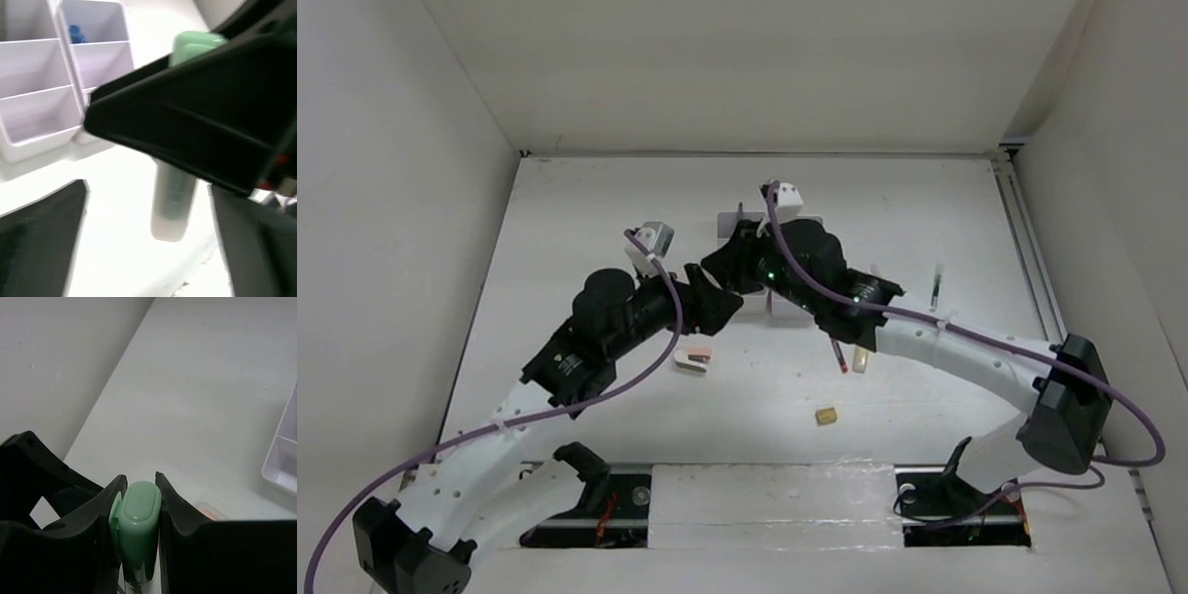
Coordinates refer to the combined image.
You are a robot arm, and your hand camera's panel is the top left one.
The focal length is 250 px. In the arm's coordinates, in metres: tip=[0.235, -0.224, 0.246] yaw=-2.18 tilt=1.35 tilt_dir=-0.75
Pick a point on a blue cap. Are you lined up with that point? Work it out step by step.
Blue cap: at (75, 30)
Going straight down, the gripper lands at: (149, 184)
Gap right in the image ~ -0.042 m
Gap up in the image ~ 0.221 m
Image right, in the arm's axes = (cos(yaw), sin(yaw)) = (cos(-2.18), sin(-2.18)) = (-0.572, -0.820)
Image up, in the arm's axes = (-sin(yaw), cos(yaw)) = (0.820, -0.572)
Move = gap right * image right + gap up * image up = -0.042 * (-0.572, -0.820) + 0.221 * (0.820, -0.572) = (0.205, -0.092) m
New position = tip + move = (0.235, -0.224) + (0.205, -0.092) = (0.440, -0.316) m
Length of the move = sqrt(0.205**2 + (-0.092)**2) = 0.225 m
Lined up (within 0.02 m)? 0.225 >= 0.02, so no
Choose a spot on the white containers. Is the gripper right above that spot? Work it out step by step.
White containers: at (28, 96)
Going straight down, the gripper lands at: (149, 184)
Gap right in the image ~ -0.072 m
Gap up in the image ~ 0.131 m
Image right, in the arm's axes = (cos(yaw), sin(yaw)) = (cos(-2.18), sin(-2.18)) = (-0.572, -0.820)
Image up, in the arm's axes = (-sin(yaw), cos(yaw)) = (0.820, -0.572)
Move = gap right * image right + gap up * image up = -0.072 * (-0.572, -0.820) + 0.131 * (0.820, -0.572) = (0.149, -0.016) m
New position = tip + move = (0.235, -0.224) + (0.149, -0.016) = (0.384, -0.240) m
Length of the move = sqrt(0.149**2 + (-0.016)**2) = 0.150 m
Lined up (within 0.02 m)? 0.150 >= 0.02, so no
